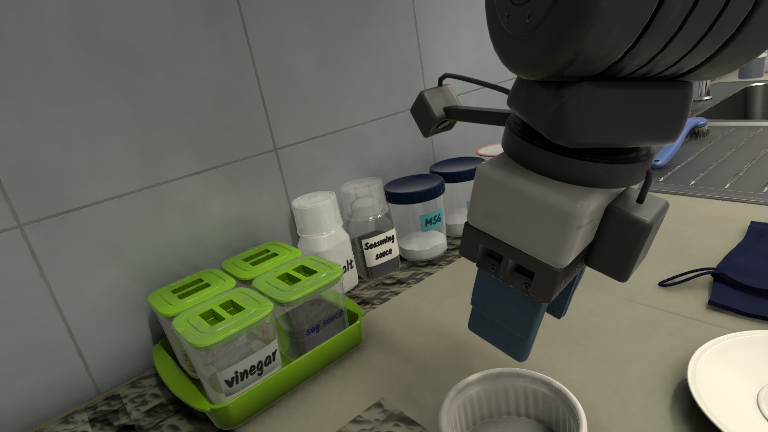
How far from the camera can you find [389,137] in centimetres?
64.9

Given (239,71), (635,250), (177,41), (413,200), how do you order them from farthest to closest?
(413,200) > (239,71) > (177,41) > (635,250)

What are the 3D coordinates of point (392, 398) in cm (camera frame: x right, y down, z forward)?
(0.7, 15.2, 39.0)

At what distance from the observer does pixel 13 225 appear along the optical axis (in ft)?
1.317

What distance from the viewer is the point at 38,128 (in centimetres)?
40.1

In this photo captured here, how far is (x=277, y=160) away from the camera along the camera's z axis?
548 millimetres

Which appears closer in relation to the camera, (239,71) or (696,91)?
(239,71)

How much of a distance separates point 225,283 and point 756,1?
432 mm

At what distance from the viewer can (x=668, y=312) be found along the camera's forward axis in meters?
0.433

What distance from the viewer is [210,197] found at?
505mm

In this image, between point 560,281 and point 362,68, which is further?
point 362,68

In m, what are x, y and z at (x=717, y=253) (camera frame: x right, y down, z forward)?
(0.366, 0.041, 0.514)

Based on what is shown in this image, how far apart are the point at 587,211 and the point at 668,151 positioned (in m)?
0.760

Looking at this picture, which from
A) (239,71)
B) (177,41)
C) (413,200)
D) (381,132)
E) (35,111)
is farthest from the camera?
(381,132)

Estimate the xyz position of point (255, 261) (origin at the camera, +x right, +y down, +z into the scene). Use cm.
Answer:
(-13.7, 4.8, 49.7)

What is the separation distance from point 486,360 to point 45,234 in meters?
0.408

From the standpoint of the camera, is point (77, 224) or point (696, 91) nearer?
point (77, 224)

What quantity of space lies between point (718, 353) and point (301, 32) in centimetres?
50.5

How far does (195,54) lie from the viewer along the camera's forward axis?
1.547 feet

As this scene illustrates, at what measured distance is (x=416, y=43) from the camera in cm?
65.2

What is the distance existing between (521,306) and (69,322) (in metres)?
0.419

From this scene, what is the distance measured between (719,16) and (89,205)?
1.574ft

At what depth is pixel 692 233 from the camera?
0.565 metres
